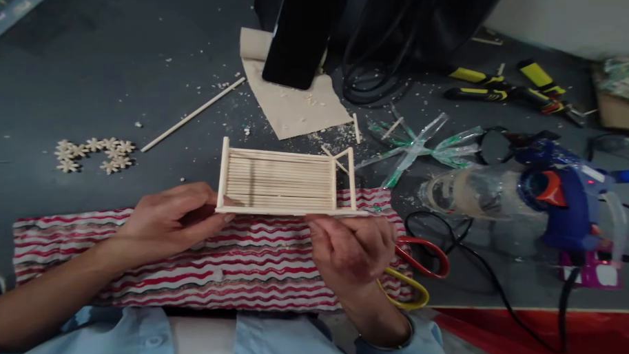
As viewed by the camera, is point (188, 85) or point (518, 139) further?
point (188, 85)

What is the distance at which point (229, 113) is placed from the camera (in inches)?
11.21

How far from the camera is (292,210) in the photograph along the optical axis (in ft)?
0.77

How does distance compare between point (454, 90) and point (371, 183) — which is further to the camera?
point (454, 90)

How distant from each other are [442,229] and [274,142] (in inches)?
11.56

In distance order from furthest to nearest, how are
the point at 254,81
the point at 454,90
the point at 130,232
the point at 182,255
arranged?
the point at 454,90 > the point at 254,81 > the point at 182,255 > the point at 130,232

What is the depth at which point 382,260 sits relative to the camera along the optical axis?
0.20 metres

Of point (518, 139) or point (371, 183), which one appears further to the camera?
point (371, 183)

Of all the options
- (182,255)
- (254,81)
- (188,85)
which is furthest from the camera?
(254,81)

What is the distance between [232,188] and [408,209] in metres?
0.26

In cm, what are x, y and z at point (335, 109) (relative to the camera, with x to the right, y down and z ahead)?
(2.7, -13.0, 34.3)

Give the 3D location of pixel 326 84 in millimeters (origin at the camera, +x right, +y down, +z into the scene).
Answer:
(12, -177, 343)

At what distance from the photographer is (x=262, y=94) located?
30.8 centimetres

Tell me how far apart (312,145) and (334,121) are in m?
0.06

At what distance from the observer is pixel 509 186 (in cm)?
26.9

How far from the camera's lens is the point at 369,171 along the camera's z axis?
34.3cm

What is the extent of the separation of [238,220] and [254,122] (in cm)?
17.4

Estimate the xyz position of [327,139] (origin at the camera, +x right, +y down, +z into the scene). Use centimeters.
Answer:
(1.5, -7.1, 33.0)

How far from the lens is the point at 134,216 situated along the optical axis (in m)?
0.15

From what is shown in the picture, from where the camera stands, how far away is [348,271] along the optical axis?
196 mm

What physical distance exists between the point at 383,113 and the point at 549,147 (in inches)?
7.53

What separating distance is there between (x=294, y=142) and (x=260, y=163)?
0.08 metres

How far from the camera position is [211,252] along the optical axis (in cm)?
22.4
